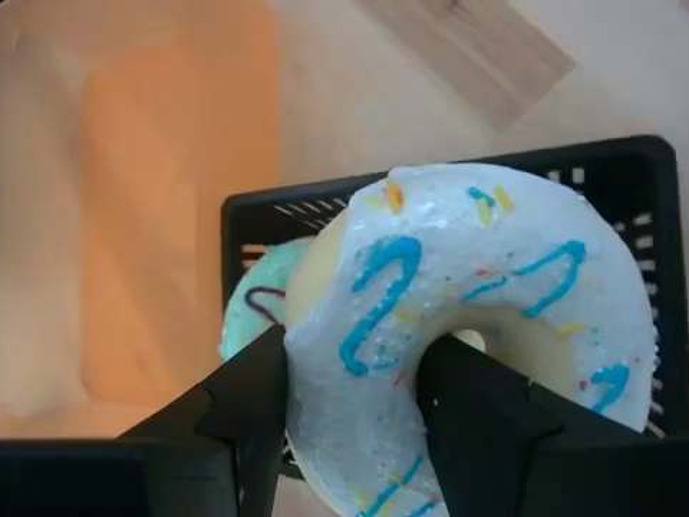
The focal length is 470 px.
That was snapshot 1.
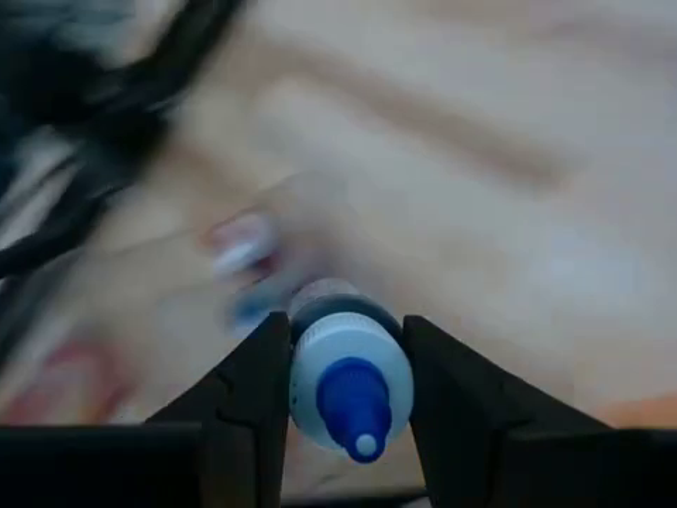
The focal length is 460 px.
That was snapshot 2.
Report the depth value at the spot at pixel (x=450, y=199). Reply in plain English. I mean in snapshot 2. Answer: Along the camera's viewing axis, the spot at pixel (x=450, y=199) is 339 millimetres out.
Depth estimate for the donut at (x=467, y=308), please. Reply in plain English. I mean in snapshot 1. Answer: The donut at (x=467, y=308) appears at a camera distance of 90 millimetres.
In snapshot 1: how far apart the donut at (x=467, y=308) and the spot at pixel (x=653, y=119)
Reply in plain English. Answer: The distance of the donut at (x=467, y=308) from the spot at pixel (x=653, y=119) is about 141 millimetres.
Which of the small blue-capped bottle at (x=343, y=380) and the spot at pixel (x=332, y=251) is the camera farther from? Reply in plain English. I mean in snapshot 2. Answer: Of the small blue-capped bottle at (x=343, y=380) and the spot at pixel (x=332, y=251), the camera is farther from the spot at pixel (x=332, y=251).
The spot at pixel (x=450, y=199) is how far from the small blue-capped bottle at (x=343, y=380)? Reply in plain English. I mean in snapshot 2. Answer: The vector from the small blue-capped bottle at (x=343, y=380) to the spot at pixel (x=450, y=199) has a length of 277 millimetres.
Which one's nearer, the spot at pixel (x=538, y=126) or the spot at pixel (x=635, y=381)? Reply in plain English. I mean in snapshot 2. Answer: Weighing the spot at pixel (x=538, y=126) against the spot at pixel (x=635, y=381) for camera distance, the nearer is the spot at pixel (x=635, y=381).
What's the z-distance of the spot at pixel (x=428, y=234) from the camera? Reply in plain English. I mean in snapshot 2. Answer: The image puts the spot at pixel (x=428, y=234) at a depth of 339 millimetres.
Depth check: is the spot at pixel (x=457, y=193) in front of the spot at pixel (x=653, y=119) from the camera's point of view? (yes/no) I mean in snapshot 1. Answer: yes
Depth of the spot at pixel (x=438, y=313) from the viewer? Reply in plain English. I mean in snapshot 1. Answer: Along the camera's viewing axis, the spot at pixel (x=438, y=313) is 89 millimetres out.
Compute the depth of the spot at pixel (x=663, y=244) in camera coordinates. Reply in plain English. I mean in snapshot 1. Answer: The camera sees the spot at pixel (x=663, y=244) at a depth of 131 millimetres.
